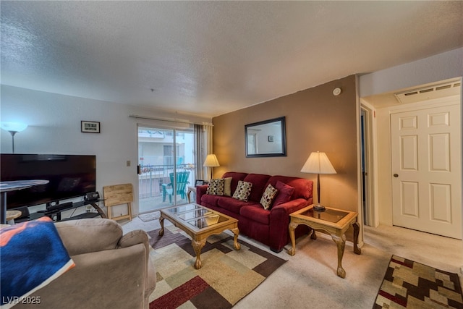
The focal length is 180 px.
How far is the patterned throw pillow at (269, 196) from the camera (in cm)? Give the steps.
Opposite edges: (273, 186), (263, 207)
Physical size: about 35.5 cm
Size in pixels = sqrt((273 - 263)^2 + (207 - 186)^2) = 23 px
Distance from the camera = focal length * physical size / size in pixels = 180 * 35.5 / 23 = 277.8 cm
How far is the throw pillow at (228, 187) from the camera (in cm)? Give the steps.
Opposite edges: (228, 177), (226, 196)
Physical size: about 38.9 cm
Size in pixels = sqrt((228 - 226)^2 + (196 - 177)^2) = 19 px
Distance from the camera = focal length * physical size / size in pixels = 180 * 38.9 / 19 = 368.5 cm
